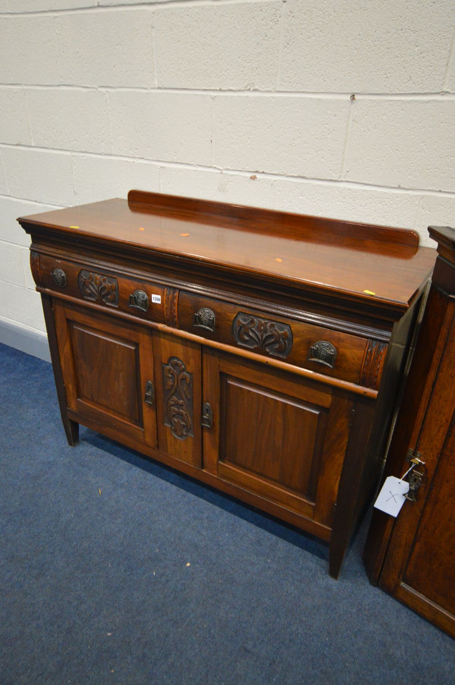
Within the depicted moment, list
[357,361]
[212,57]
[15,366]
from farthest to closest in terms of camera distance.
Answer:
[15,366] > [212,57] > [357,361]

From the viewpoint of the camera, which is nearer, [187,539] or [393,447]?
[393,447]

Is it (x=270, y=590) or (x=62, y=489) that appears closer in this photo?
(x=270, y=590)

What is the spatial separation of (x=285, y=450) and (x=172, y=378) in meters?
0.39

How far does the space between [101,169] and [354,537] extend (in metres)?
1.64

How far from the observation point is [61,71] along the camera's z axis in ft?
5.59

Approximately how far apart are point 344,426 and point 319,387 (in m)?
0.11

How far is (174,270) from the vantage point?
3.79 feet

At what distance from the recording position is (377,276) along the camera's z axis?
1005mm

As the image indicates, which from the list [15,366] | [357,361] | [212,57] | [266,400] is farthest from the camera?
[15,366]

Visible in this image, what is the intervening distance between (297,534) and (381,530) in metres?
0.32

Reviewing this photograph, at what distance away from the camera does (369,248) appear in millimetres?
1241

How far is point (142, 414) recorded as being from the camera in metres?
1.46

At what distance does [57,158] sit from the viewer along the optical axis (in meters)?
1.88

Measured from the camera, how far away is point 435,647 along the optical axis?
113 cm

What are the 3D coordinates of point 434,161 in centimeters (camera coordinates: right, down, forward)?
(55, -48, 118)

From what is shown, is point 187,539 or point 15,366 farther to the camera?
point 15,366

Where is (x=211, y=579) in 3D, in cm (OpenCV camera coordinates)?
(-5, 69, 129)

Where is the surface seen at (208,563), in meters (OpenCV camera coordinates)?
(-0.06, 0.66, 1.34)

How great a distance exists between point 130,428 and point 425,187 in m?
1.16

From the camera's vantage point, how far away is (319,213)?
138cm

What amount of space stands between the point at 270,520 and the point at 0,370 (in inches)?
62.6

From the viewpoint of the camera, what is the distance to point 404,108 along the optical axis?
117 centimetres
